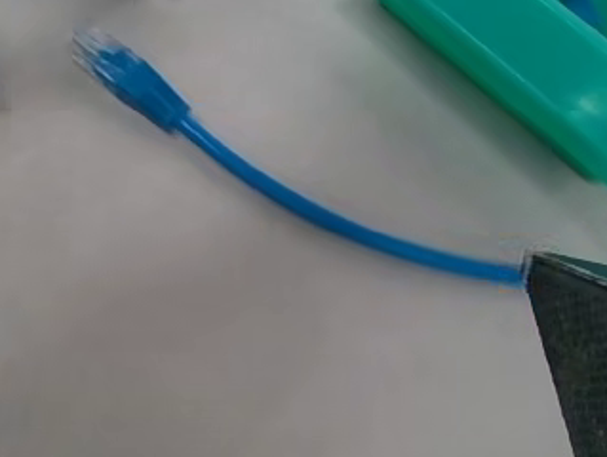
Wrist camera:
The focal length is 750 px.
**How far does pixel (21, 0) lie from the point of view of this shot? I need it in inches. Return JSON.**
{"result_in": 8.5}

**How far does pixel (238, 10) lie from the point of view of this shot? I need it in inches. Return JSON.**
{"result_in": 9.5}

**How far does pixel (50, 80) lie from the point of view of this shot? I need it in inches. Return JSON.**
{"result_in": 8.0}

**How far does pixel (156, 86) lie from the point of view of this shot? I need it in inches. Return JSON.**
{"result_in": 8.3}

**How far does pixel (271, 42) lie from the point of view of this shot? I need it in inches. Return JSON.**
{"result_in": 9.3}

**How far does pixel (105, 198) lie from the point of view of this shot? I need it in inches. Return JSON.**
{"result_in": 7.4}

